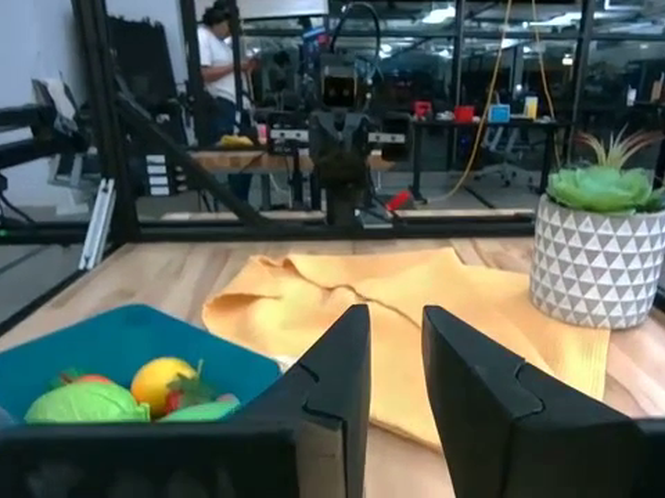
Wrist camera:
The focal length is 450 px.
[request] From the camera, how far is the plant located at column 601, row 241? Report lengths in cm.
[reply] 42.3 centimeters.
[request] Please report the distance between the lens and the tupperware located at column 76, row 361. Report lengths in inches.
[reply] 14.7 inches.
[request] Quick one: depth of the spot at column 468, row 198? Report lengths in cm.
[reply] 435.7 centimeters.
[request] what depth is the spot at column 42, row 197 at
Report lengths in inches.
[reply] 138.2 inches.
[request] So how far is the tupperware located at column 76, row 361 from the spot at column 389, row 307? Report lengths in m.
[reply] 0.286 meters.
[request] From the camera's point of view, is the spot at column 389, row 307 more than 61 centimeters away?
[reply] No.
